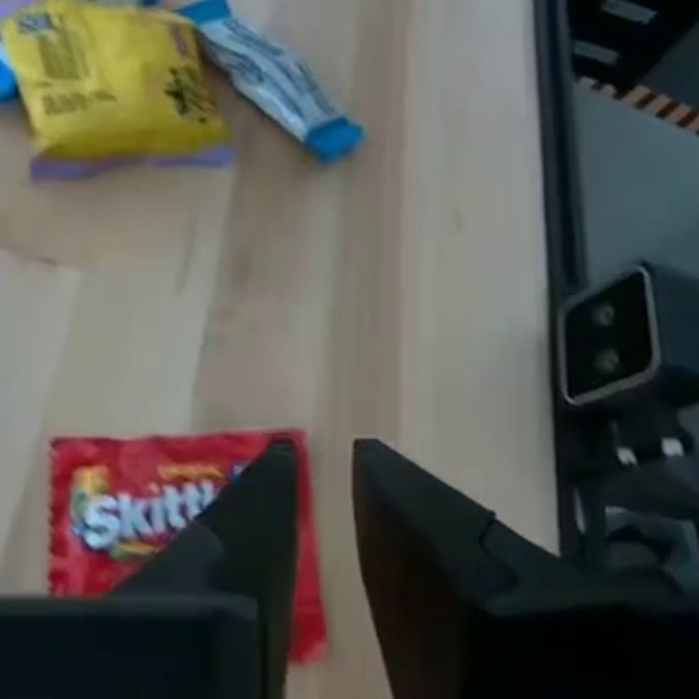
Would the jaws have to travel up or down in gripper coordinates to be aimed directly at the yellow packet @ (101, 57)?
up
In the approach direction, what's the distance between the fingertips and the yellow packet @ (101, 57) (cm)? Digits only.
15
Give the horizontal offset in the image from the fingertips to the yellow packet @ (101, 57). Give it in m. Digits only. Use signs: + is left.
0.07
